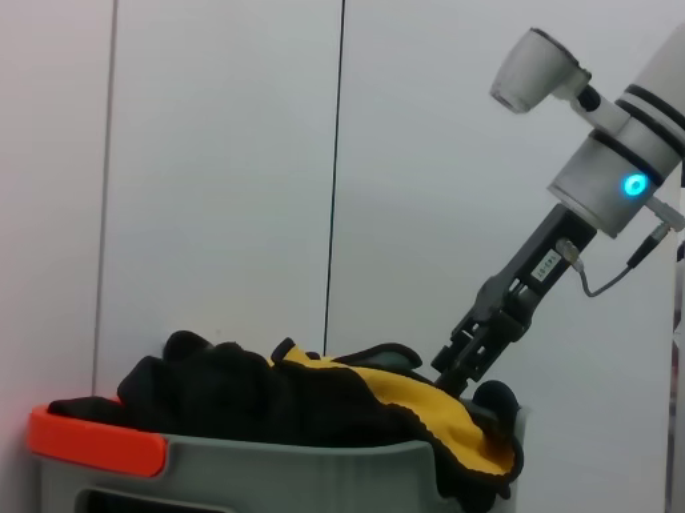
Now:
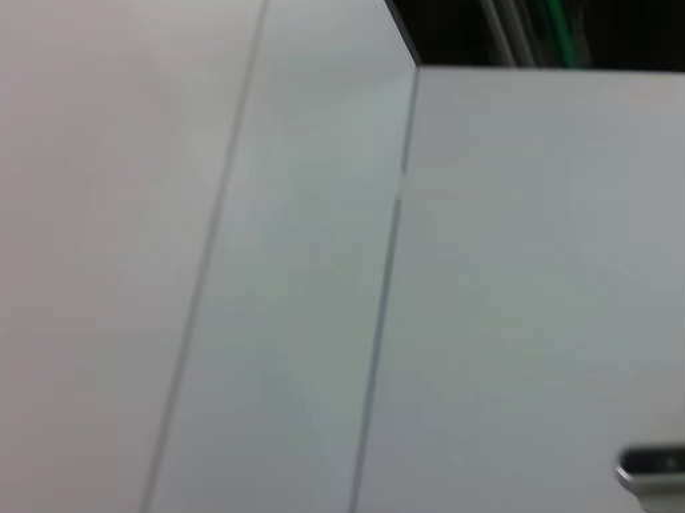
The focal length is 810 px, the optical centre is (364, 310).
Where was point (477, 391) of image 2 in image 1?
[458, 50]
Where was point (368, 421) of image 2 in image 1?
[342, 95]
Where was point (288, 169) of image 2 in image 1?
out of view
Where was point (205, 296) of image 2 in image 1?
out of view
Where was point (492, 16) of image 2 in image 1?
out of view
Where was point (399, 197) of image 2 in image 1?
out of view
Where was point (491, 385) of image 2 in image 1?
[472, 43]
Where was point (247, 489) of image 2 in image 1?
[217, 162]
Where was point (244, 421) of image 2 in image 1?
[203, 87]
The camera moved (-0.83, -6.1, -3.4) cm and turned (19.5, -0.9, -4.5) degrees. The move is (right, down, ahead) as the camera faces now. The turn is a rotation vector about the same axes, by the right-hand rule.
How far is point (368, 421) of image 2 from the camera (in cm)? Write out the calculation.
Same point in image 1: (342, 95)
Lens distortion: small
Corrected for the turn = (342, 95) rotated by (-19.5, 0.9, 4.5) degrees = (361, 375)
Parallax in y = 375 - 421 = -46 px
Pixels from centre = 375 - 310 = 65 px
Depth = (focal length × move down - pixels from centre × move ahead) / parallax = (810 × (-6.1) - 65 × (-3.4)) / (-46) = (-4941 - (-221)) / (-46) = -4720 / (-46) = 102.6 cm
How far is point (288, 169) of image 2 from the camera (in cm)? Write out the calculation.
Same point in image 1: out of view, so can't triangulate
Depth ≈ 84.7 cm
